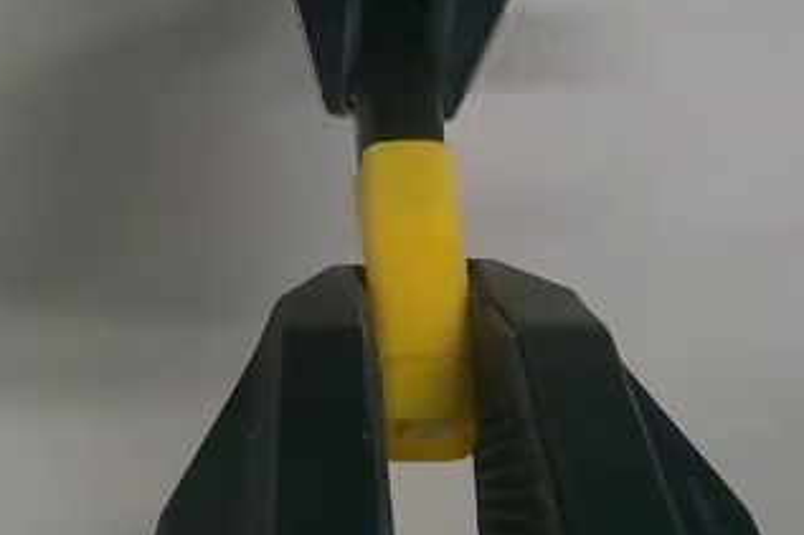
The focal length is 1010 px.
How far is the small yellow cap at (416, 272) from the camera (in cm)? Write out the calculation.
Actual size ≈ 3.2 cm
Endpoints: (406, 139), (430, 460)
Apparent size = √((430 − 406)² + (460 − 139)²) = 322 px
Distance = focal length × actual size ÷ apparent size = 1010 × 3.2 ÷ 322 = 10.0 cm
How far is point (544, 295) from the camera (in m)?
0.088
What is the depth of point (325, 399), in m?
0.072
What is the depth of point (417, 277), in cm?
9.3
